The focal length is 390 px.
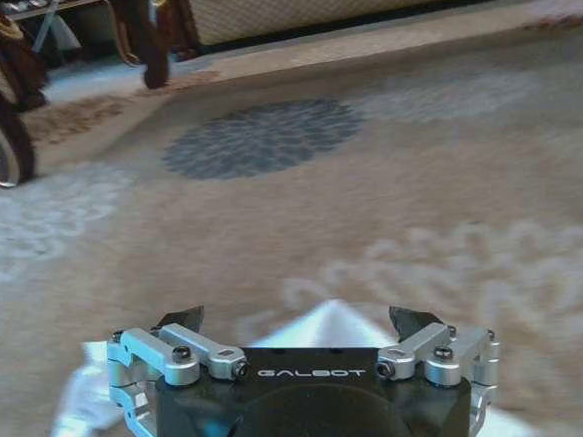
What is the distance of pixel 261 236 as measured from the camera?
432 millimetres

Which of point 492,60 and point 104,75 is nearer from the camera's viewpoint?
point 492,60

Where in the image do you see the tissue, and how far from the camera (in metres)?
(323,326), 0.303 metres

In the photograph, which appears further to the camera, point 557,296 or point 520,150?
point 520,150

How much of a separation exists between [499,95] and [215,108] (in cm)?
59.7

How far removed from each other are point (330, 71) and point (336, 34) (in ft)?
2.003

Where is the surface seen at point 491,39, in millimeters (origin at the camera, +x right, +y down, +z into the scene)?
(497, -446, 984)

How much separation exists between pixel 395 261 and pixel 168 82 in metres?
1.211

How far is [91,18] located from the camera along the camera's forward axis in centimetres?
247.4

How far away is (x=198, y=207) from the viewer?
51.9 cm

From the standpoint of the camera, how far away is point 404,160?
1.717ft

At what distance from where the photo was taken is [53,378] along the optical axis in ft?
1.013

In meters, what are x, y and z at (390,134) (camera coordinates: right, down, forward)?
(0.152, -0.129, 0.604)

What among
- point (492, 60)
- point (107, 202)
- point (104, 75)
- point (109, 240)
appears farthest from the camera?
point (104, 75)

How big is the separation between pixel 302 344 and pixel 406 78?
0.714 meters

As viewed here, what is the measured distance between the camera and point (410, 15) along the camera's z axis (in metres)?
1.580

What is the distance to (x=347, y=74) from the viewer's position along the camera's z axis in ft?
3.152

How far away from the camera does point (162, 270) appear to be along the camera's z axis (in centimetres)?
41.0
